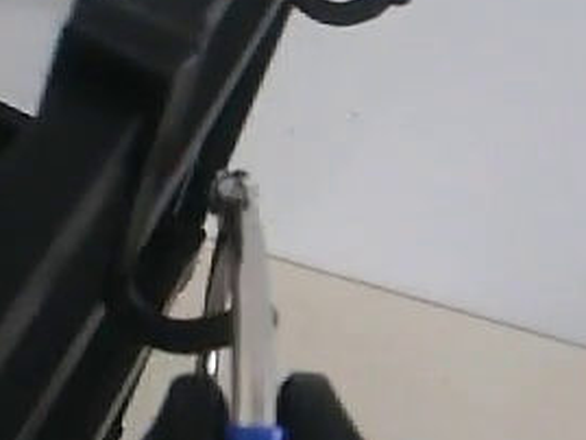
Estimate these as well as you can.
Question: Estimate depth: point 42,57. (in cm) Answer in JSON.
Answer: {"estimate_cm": 51.3}

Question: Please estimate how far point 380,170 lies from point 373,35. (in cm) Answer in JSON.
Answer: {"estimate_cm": 9.1}

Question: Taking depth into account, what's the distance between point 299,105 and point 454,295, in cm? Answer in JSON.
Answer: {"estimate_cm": 16.8}

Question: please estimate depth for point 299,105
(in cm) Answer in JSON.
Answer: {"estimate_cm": 51.6}

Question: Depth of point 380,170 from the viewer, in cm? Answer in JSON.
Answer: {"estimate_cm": 54.6}

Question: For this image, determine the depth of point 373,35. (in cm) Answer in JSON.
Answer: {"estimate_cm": 47.6}

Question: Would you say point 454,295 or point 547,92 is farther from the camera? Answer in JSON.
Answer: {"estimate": "point 454,295"}

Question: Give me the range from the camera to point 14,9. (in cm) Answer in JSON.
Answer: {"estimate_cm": 49.0}

